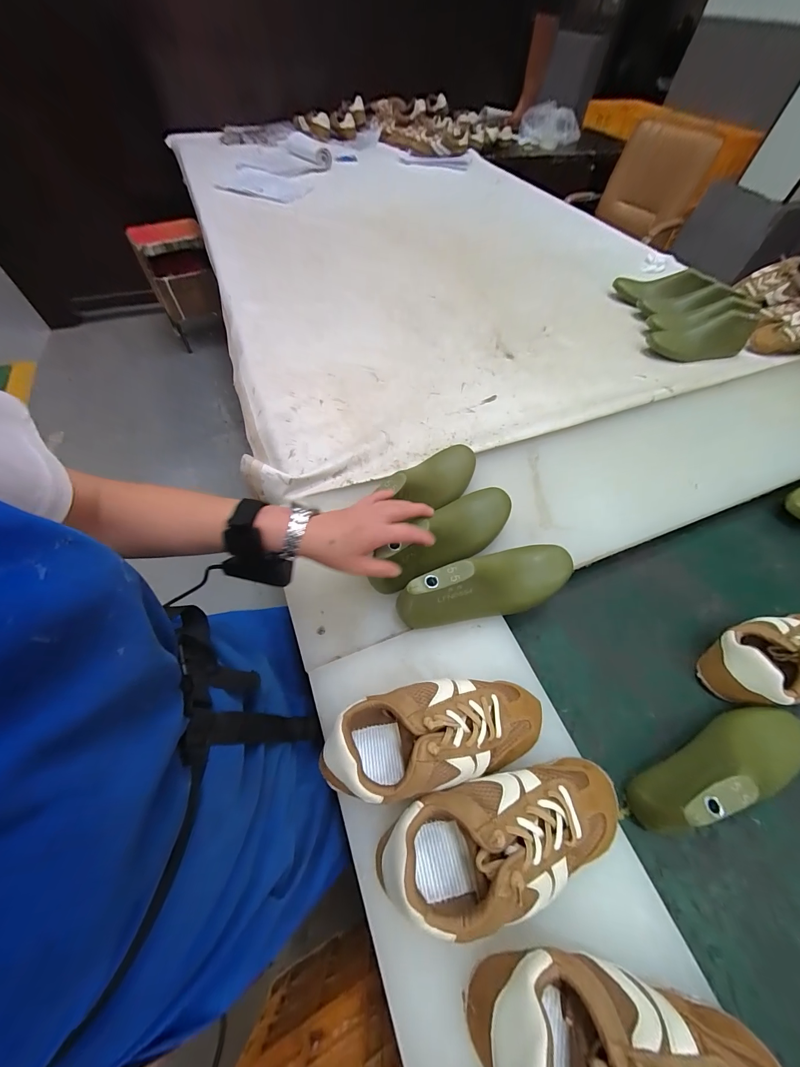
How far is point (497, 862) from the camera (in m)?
0.255
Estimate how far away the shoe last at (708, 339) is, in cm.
75.4
